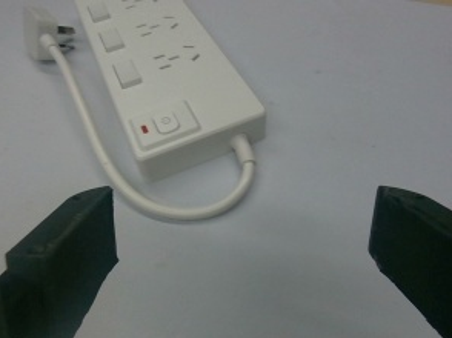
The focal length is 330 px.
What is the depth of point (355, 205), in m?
0.196
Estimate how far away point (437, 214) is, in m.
0.077
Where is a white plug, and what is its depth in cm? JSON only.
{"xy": [40, 25], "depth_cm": 25.9}
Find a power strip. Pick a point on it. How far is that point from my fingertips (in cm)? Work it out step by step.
Where the fingertips would meet: pixel (237, 209), depth ≈ 11.2 cm
Power strip: pixel (188, 105), depth ≈ 21.2 cm
Forward = object depth - fingertip depth = 21.2 - 11.2 = 10.0 cm
Right of the fingertips ≈ -2.3 cm
Down from the fingertips ≈ -5.9 cm
Straight-line distance = √(forward² + right² + down²) = √(10.0² + (-2.3)² + (-5.9)²) = 11.8 cm
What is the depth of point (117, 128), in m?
0.240
